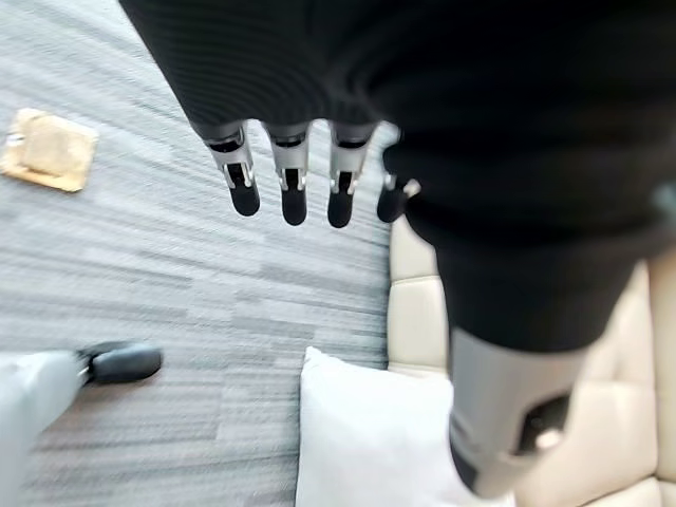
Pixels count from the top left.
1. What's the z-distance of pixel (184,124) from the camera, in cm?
63.8 centimetres
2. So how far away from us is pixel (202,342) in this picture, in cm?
61.1 centimetres
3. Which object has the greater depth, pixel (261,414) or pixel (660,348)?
pixel (660,348)
